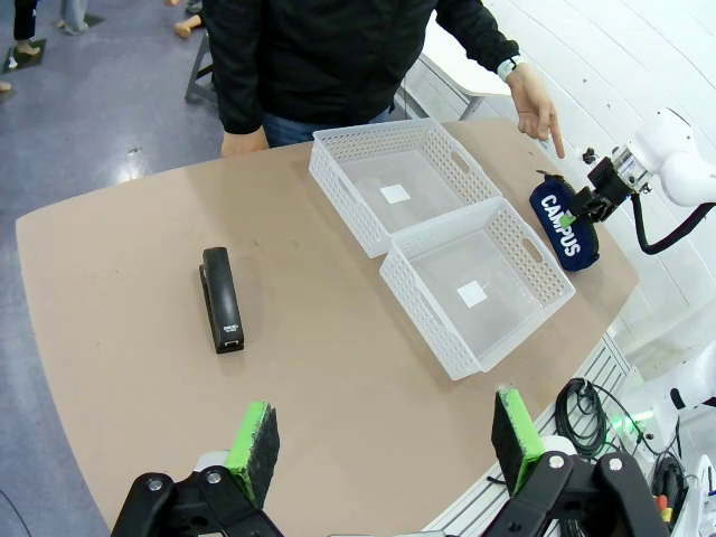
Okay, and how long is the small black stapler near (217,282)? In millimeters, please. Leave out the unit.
117
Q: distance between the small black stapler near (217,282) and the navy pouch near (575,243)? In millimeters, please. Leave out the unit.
666
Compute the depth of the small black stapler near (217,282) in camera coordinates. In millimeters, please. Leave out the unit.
426
